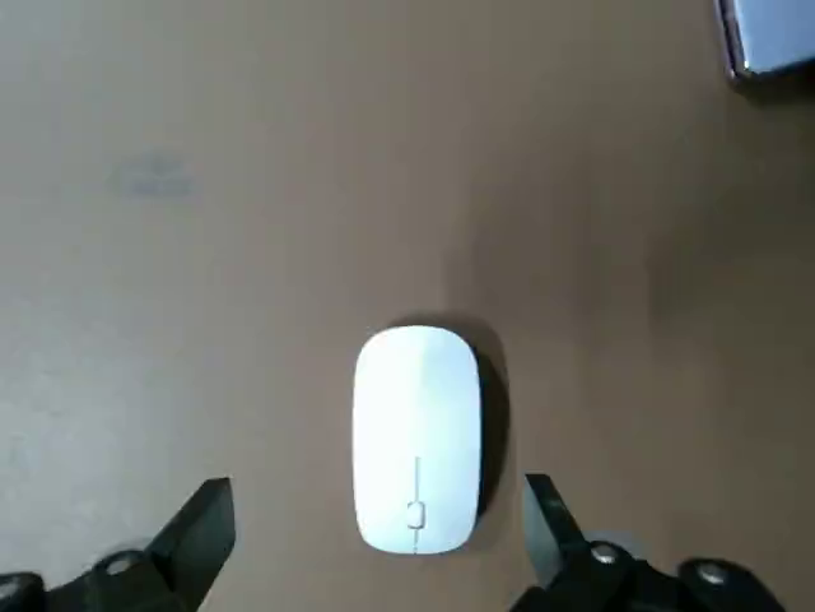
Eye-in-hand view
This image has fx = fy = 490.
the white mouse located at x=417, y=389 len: 11.0 cm.
